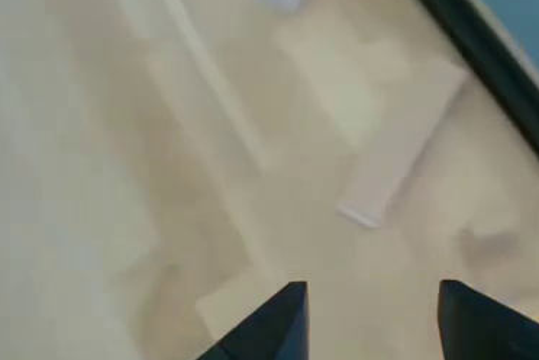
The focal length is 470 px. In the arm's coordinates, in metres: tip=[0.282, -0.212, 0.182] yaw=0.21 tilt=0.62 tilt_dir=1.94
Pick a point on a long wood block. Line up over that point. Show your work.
Long wood block: at (400, 164)
Going straight down, the gripper lands at: (385, 337)
Error right in the picture ≈ 0.012 m
Error up in the picture ≈ 0.109 m
Picture right, in the arm's axes = (cos(yaw), sin(yaw)) = (cos(0.21), sin(0.21)) = (0.978, 0.208)
Picture up, in the arm's axes = (-sin(yaw), cos(yaw)) = (-0.208, 0.978)
Move = error right × picture right + error up × picture up = 0.012 × (0.978, 0.208) + 0.109 × (-0.208, 0.978) = (-0.011, 0.109) m
Target = tip + move = (0.282, -0.212) + (-0.011, 0.109) = (0.271, -0.103) m
Length of the move = √((-0.011)² + 0.109²) = 0.110 m
Already lined up (within 0.02 m)? 0.110 ≥ 0.02, so no
